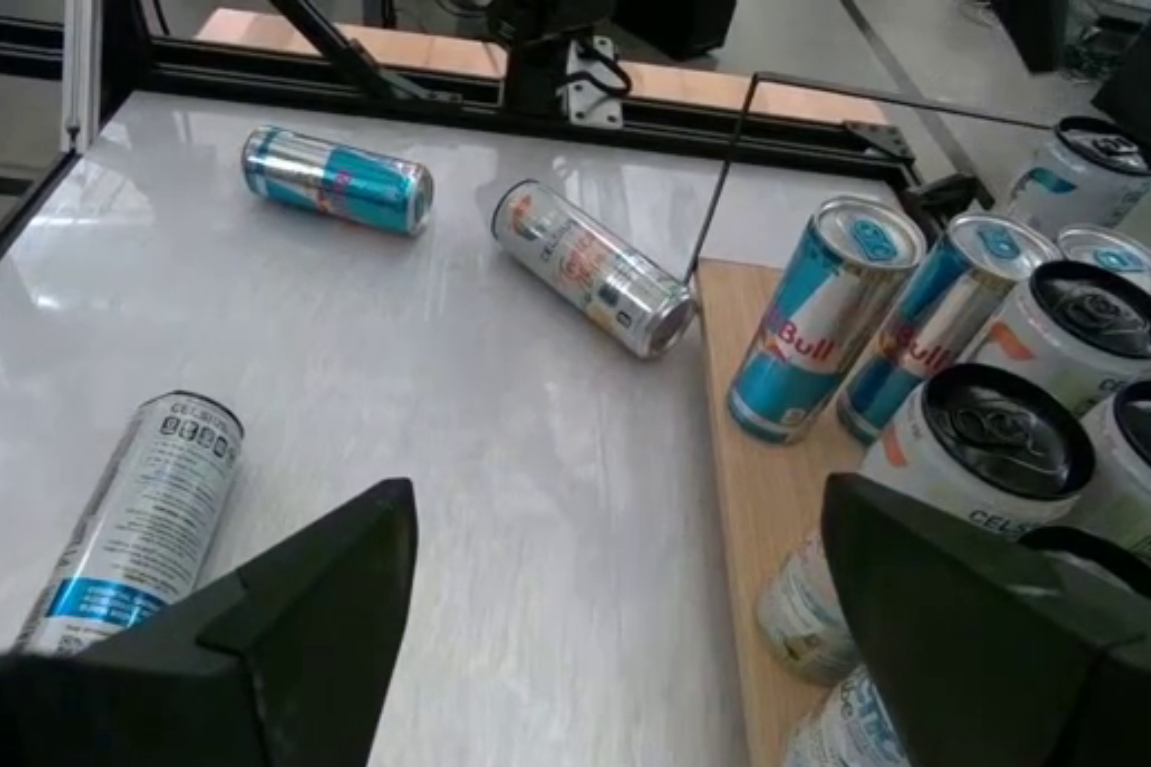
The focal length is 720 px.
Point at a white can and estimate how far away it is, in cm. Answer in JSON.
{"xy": [1080, 333], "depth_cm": 26.5}
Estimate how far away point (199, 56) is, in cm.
67.3
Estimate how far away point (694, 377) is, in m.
0.504
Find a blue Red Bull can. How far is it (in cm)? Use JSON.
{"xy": [857, 255], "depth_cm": 31.7}
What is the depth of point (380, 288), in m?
0.521
